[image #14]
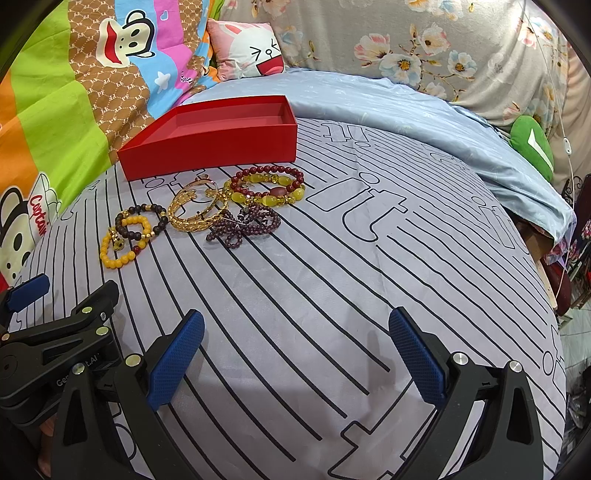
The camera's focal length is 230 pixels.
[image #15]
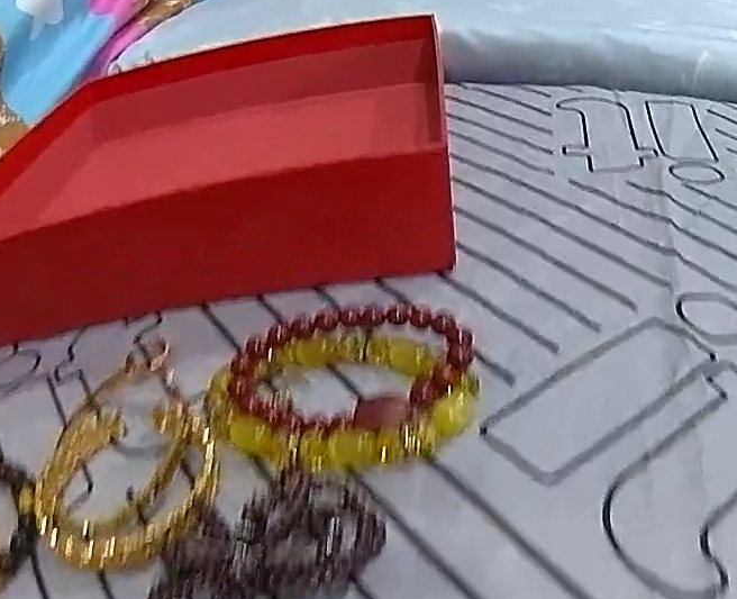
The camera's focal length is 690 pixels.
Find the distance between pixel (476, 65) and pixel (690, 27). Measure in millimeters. 151
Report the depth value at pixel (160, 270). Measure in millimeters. 253
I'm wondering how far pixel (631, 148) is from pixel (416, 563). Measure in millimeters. 255
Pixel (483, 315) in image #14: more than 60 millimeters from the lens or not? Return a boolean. True
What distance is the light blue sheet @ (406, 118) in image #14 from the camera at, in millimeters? 411
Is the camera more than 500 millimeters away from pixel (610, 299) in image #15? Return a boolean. False
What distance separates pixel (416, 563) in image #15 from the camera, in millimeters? 157
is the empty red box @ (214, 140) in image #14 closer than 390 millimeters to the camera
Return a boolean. True
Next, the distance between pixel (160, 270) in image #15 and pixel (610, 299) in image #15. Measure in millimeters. 161
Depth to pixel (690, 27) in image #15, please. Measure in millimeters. 421
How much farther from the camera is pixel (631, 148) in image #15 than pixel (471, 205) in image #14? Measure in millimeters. 95
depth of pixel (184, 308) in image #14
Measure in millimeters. 136
